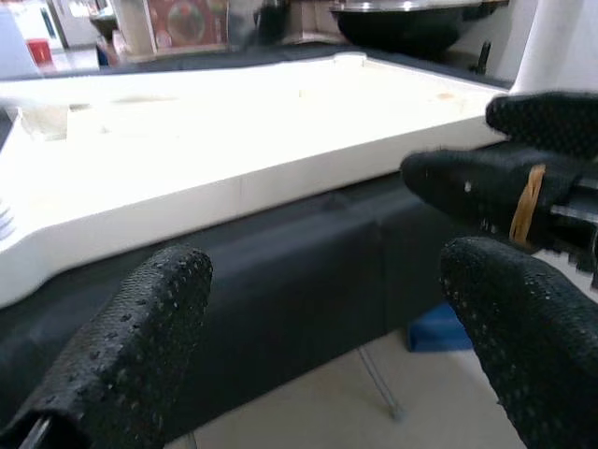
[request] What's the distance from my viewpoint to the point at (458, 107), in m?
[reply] 0.473m.
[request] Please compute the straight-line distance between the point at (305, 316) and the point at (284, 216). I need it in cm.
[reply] 8.7cm.
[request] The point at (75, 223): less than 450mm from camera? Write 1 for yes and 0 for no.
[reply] 1
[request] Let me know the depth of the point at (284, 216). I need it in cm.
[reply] 30.2cm.
